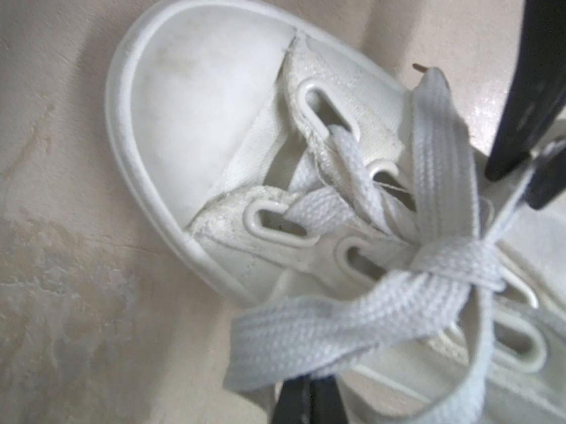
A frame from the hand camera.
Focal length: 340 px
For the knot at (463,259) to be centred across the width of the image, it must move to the left.
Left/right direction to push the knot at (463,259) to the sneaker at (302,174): left.
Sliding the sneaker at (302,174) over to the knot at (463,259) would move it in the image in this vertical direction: down.
